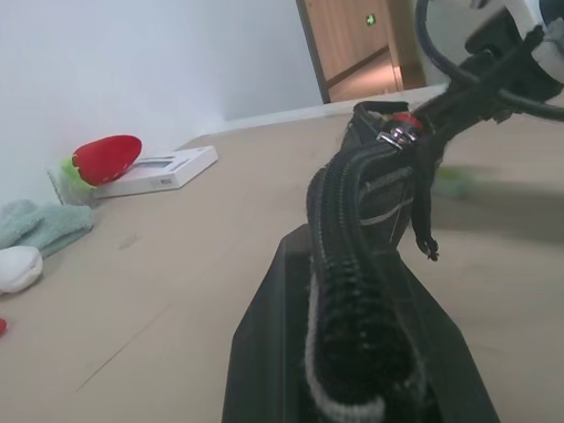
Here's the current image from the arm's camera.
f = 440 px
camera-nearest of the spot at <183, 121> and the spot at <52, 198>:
spot at <52, 198>
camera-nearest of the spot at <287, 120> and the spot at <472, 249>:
spot at <472, 249>
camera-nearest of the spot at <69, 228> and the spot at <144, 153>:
spot at <69, 228>
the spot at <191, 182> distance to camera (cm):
59.6
